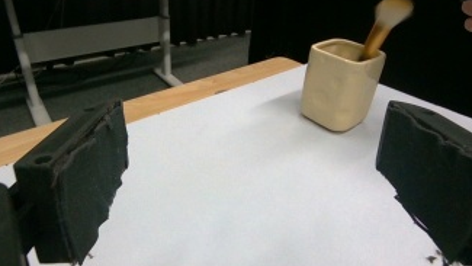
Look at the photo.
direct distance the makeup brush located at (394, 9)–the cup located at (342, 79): 10.3 cm
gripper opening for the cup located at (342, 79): 9.9 cm
